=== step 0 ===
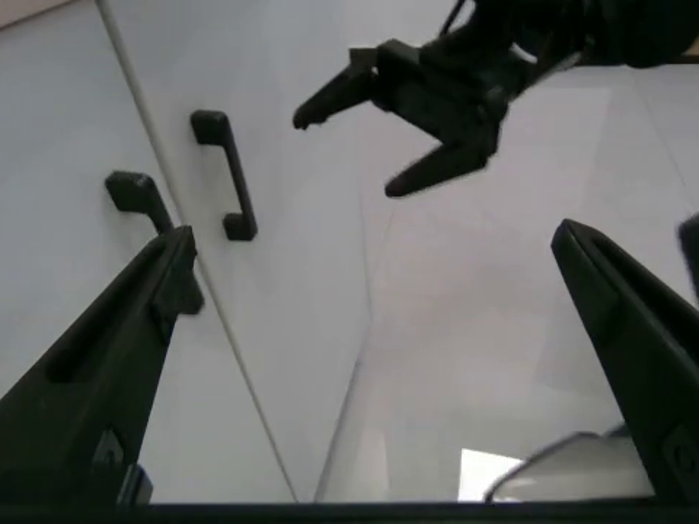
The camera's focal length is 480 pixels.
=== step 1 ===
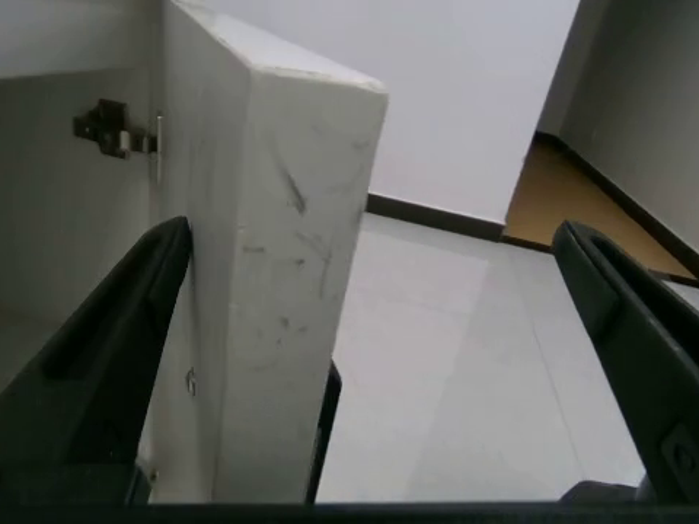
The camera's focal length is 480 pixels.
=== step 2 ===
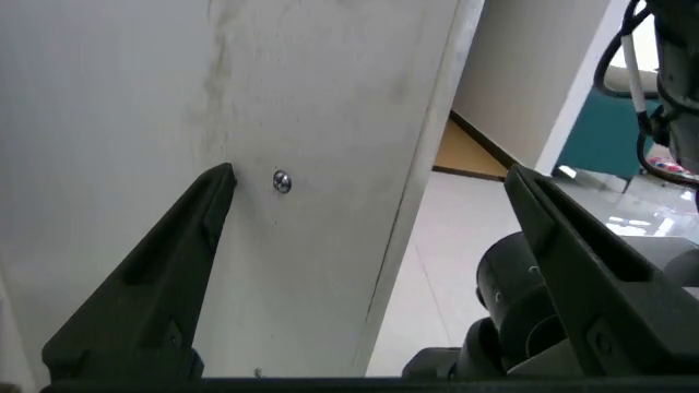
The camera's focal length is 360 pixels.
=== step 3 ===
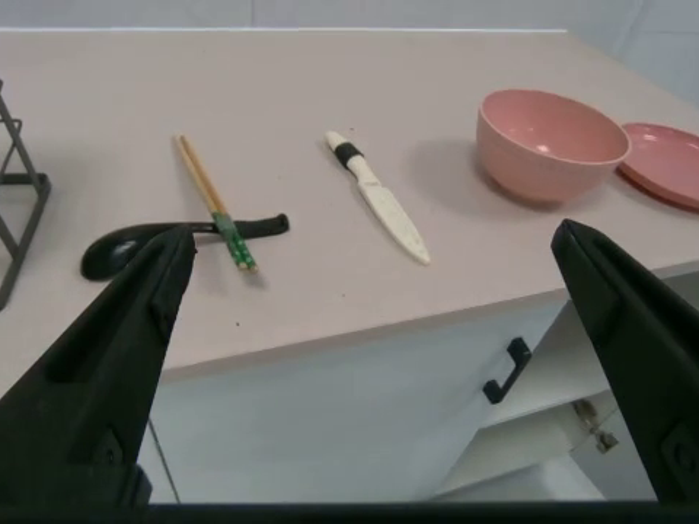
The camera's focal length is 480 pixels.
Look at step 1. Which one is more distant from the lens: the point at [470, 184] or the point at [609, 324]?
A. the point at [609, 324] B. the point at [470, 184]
B

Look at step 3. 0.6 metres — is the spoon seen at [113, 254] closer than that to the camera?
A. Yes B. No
A

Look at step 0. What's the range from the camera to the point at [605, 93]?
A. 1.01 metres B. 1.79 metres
B

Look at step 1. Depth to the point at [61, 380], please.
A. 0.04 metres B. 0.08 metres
B

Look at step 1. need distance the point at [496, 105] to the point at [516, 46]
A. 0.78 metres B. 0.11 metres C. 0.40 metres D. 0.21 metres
D

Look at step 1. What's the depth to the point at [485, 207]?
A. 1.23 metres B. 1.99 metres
B

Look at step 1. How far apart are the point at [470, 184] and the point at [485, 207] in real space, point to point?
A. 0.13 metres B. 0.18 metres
A

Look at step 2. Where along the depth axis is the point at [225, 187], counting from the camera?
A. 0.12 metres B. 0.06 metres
A

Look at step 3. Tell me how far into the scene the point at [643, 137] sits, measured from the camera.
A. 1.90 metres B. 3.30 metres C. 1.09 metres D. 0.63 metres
D

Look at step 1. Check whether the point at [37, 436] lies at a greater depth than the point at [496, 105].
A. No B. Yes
A

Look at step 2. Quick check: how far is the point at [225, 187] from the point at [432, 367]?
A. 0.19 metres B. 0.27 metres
B

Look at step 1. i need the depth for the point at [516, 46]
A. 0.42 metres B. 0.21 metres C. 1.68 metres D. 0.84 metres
C

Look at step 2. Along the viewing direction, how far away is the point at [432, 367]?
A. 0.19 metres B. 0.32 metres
B

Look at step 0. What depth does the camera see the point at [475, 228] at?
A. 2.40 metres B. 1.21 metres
B

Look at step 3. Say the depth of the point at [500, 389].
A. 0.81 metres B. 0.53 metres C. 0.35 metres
B

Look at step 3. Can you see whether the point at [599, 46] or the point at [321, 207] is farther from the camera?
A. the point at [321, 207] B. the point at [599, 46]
B

